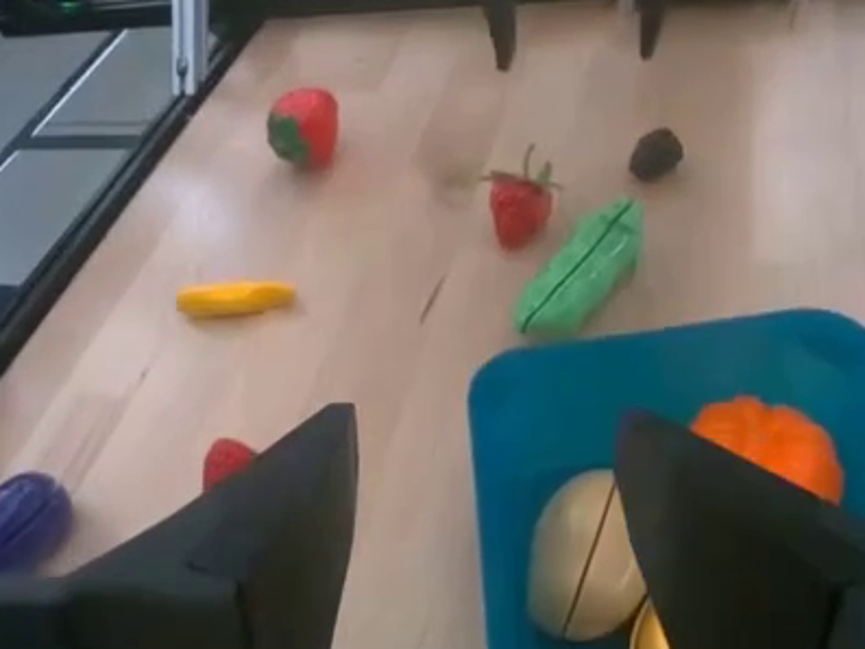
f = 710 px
- Suppose you drive the end effector forward by 5cm. Would you still come up short of the orange pumpkin @ column 765, row 432? (Y/N)
- Y.
- Where is the orange pumpkin @ column 765, row 432 left-right relative to the gripper fingers, and how far?
- 10.4cm right.
